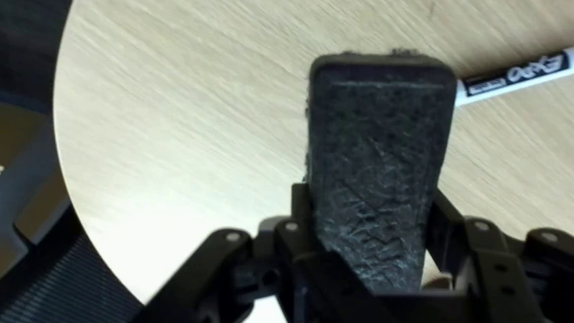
[request] What's the camera's distance to the duster at 378,168?
[reply] Roughly 13.7 cm.
[request] How far away from the viewer does pixel 191,92 sit?
[reply] Roughly 28.8 cm.
[request] Pixel 247,179 nearer to the lens than the marker at 522,78? Answer yes or no.
[reply] No.
[request] What is the depth value of pixel 432,280?
[reply] Roughly 40.3 cm.
